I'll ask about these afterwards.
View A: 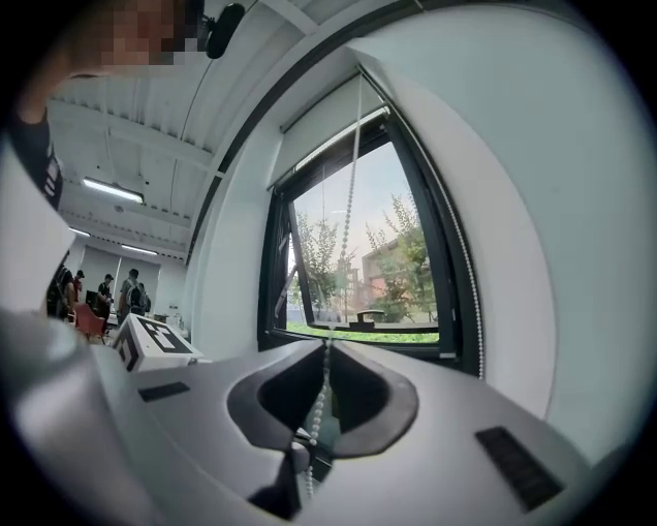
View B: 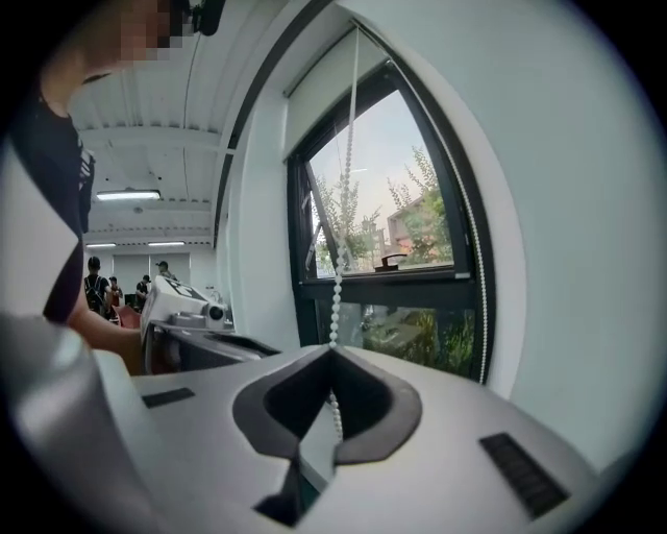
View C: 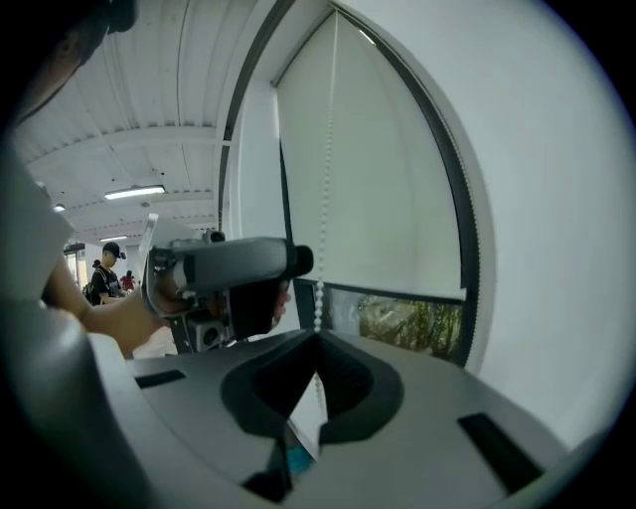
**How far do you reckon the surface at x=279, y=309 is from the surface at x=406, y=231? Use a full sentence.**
The distance from the surface at x=279, y=309 to the surface at x=406, y=231 is 13.6 inches.

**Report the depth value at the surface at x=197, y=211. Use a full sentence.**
Relative to the camera, the surface at x=197, y=211 sits at a depth of 140.6 inches.

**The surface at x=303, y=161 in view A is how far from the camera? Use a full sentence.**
The distance between the lens and the surface at x=303, y=161 in view A is 29.3 inches.

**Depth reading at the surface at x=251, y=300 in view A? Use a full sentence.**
Looking through the camera, the surface at x=251, y=300 in view A is about 26.5 inches away.

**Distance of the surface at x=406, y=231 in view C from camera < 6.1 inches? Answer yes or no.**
no

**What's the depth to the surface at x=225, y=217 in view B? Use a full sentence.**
The z-distance from the camera to the surface at x=225, y=217 in view B is 108.6 inches.

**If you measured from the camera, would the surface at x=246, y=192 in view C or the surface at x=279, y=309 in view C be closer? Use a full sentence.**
Out of the surface at x=246, y=192 in view C and the surface at x=279, y=309 in view C, closest to the camera is the surface at x=279, y=309 in view C.

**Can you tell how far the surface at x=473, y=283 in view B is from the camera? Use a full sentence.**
The distance from the camera to the surface at x=473, y=283 in view B is 11.0 inches.

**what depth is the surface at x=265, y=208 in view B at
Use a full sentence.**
From the lens, the surface at x=265, y=208 in view B is about 28.9 inches away.

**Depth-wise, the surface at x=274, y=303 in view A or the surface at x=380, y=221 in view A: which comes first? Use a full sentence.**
In the depth comparison of the surface at x=274, y=303 in view A and the surface at x=380, y=221 in view A, the closer one is the surface at x=380, y=221 in view A.

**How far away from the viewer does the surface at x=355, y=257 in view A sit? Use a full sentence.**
The range from the camera to the surface at x=355, y=257 in view A is 24.9 inches.

